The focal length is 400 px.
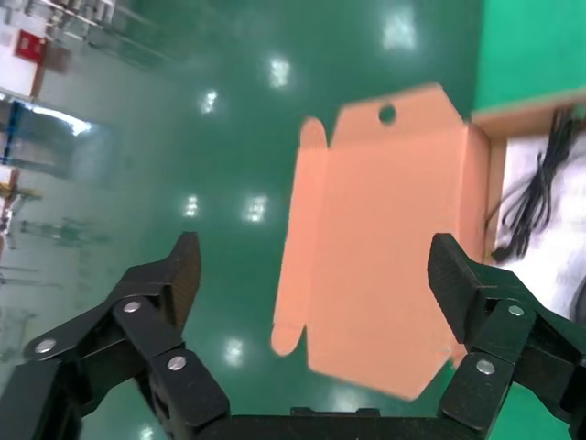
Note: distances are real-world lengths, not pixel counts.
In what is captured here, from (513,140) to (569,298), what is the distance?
0.501ft

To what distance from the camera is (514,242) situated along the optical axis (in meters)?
0.358

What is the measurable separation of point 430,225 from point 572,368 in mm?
320

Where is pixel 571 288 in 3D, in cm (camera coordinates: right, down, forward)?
(22.9, 5.6, 32.3)

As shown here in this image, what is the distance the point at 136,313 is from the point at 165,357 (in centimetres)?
2.1

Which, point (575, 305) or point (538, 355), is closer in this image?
point (538, 355)

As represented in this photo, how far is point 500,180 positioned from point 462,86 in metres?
0.116

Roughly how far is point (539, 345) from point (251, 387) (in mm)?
539

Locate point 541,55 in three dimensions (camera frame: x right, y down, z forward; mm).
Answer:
(235, -155, 374)

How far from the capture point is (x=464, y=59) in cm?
43.4

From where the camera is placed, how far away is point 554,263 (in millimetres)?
334

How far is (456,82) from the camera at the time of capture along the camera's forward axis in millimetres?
434

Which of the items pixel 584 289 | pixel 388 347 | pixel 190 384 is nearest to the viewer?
pixel 190 384

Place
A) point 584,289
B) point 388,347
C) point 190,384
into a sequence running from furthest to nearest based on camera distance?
point 388,347 → point 584,289 → point 190,384

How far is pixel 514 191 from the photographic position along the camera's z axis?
0.370 m

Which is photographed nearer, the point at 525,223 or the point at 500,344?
the point at 500,344

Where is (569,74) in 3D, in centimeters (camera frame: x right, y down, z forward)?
(24.8, -13.0, 35.4)

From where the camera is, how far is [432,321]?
0.390 m

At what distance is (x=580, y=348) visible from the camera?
3.79 inches

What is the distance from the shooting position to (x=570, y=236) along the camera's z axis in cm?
32.9

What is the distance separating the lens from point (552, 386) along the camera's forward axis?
0.333 ft

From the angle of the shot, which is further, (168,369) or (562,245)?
(562,245)
